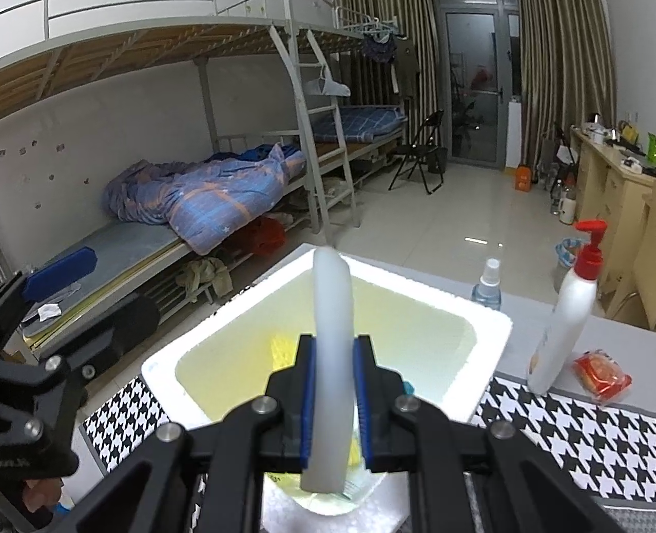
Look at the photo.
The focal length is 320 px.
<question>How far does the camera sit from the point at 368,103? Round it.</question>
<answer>That's 356 cm.</answer>
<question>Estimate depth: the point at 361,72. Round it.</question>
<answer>Approximately 338 cm.</answer>
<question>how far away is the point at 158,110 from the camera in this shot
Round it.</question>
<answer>188 cm from the camera.</answer>
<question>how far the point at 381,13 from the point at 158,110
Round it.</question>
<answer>Straight line: 281 cm.</answer>
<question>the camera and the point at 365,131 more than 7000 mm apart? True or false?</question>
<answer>false</answer>
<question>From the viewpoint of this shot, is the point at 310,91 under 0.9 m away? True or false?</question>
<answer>false</answer>
